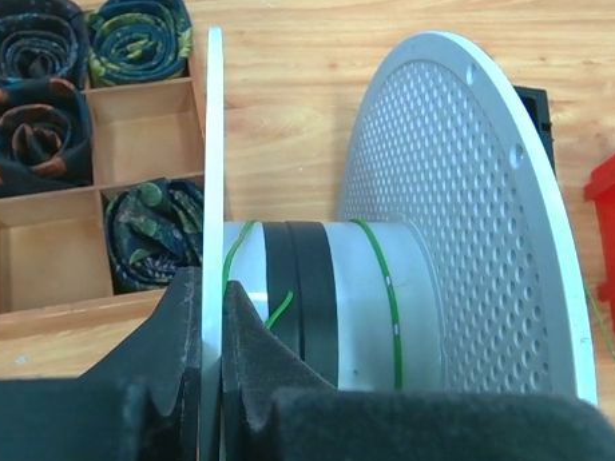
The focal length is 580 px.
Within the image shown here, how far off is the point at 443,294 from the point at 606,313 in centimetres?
39.8

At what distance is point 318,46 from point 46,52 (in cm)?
24.7

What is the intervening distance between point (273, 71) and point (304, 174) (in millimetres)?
107

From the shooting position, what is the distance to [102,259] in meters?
0.43

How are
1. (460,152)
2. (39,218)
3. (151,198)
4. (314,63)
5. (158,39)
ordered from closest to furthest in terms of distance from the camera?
(460,152) → (151,198) → (39,218) → (158,39) → (314,63)

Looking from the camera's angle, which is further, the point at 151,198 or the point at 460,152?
the point at 151,198

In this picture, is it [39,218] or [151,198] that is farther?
[39,218]

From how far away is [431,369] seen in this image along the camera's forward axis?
0.509ft

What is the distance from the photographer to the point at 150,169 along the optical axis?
1.514 ft

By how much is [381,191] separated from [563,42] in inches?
19.18

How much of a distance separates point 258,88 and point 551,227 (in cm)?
43.3

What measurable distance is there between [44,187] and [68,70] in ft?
0.31

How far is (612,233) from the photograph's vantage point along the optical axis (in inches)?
19.95

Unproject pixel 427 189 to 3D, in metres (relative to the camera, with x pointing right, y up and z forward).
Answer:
(0.032, 0.012, 0.167)

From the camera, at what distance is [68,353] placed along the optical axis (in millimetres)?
400

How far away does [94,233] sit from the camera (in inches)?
17.00

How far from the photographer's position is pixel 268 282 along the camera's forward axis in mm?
158

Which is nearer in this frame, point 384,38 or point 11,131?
point 11,131

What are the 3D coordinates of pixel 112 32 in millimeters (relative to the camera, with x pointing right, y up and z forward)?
(-162, 166, 460)

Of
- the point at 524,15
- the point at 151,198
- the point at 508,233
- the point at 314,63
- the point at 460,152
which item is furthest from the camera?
the point at 524,15

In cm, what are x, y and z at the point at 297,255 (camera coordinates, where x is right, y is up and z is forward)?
(-0.3, -0.7, 16.6)

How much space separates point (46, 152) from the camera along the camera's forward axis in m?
0.42

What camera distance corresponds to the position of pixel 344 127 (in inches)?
20.34
